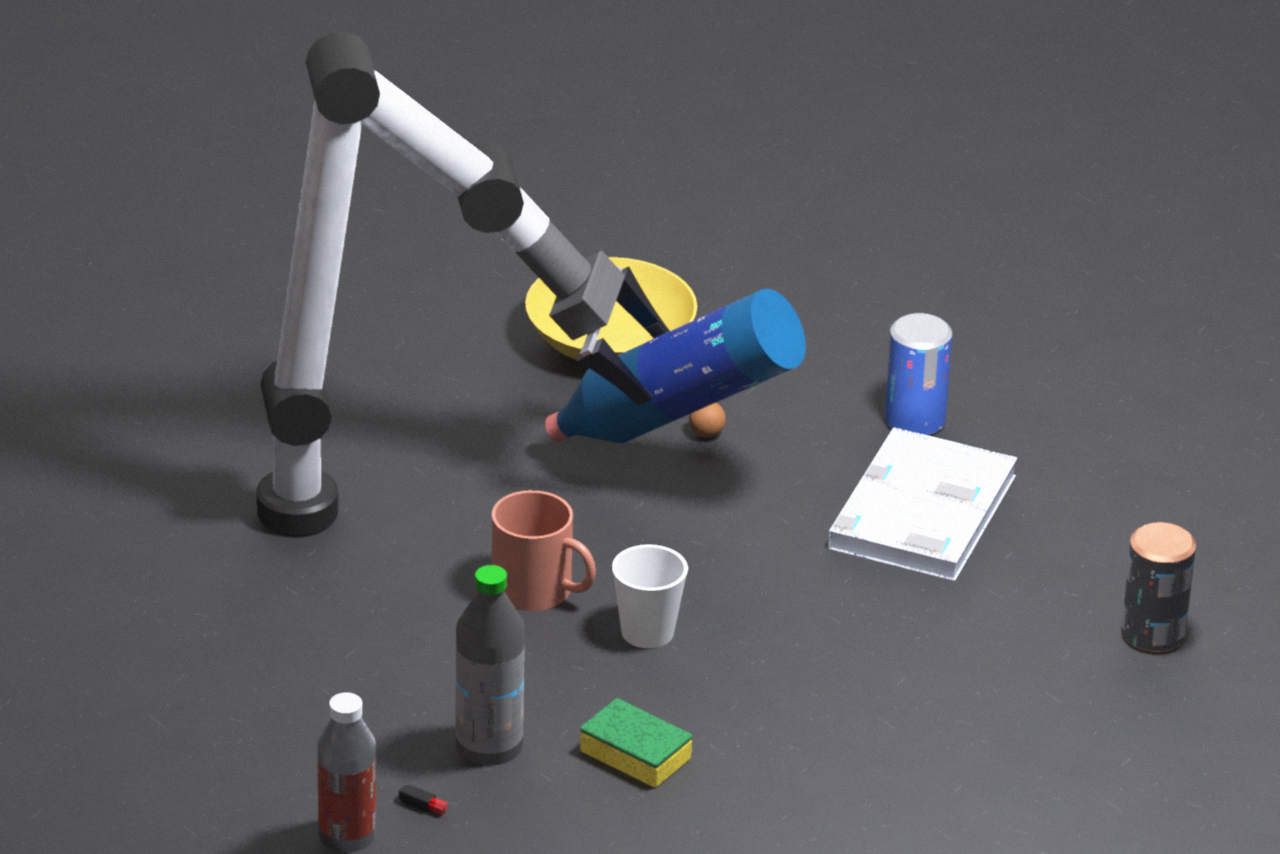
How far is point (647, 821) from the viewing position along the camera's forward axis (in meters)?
4.71

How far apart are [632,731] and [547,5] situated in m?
1.47

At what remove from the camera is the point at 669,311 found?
5407mm

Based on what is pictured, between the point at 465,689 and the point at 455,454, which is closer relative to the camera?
the point at 465,689

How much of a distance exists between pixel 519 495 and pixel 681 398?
20.1 centimetres

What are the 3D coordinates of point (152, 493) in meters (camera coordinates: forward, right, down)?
(5.135, -0.515, 0.070)

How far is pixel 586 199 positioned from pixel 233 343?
0.50 meters

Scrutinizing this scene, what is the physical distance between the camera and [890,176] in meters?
5.69

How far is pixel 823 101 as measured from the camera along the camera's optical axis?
5.83 meters

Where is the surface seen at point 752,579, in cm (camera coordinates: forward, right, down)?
(504.0, 11.7, 15.8)

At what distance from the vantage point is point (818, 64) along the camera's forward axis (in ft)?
19.34

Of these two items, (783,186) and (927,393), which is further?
(783,186)

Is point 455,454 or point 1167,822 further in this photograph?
point 455,454

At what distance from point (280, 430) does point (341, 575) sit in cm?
16.4

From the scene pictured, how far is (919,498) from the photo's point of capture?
5124mm

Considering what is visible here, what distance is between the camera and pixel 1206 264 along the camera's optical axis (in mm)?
5554

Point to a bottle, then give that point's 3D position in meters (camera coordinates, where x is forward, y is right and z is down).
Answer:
(688, 370), at (5.026, 0.050, -0.058)

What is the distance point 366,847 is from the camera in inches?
183.93
